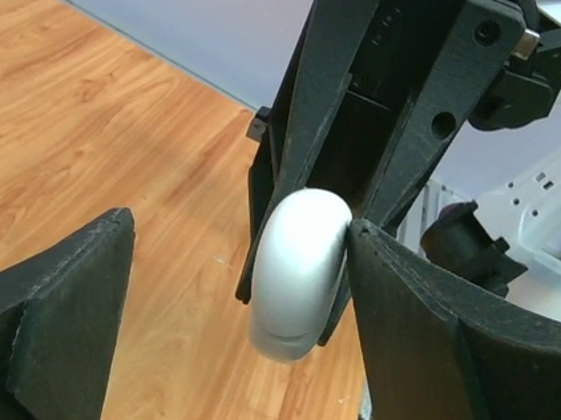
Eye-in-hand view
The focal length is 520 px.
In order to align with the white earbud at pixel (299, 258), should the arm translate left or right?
right

